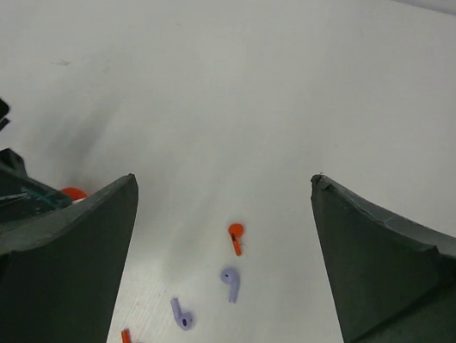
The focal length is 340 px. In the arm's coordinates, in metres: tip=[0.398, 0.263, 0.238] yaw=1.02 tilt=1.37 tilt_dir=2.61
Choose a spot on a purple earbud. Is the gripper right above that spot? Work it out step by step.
Purple earbud: pixel (229, 276)
Going straight down, the gripper lands at: (244, 258)
Error right in the picture ≈ -0.014 m
Error up in the picture ≈ -0.019 m
Picture right, in the arm's axes = (cos(yaw), sin(yaw)) = (cos(1.02), sin(1.02)) = (0.523, 0.852)
Picture up, in the arm's axes = (-sin(yaw), cos(yaw)) = (-0.852, 0.523)
Move = error right × picture right + error up × picture up = -0.014 × (0.523, 0.852) + (-0.019) × (-0.852, 0.523) = (0.009, -0.022) m
Goal = tip + move = (0.398, 0.263) + (0.009, -0.022) = (0.407, 0.241) m
Distance to move = √(0.009² + (-0.022)²) = 0.024 m
Lined up (within 0.02 m)? 0.024 ≥ 0.02, so no
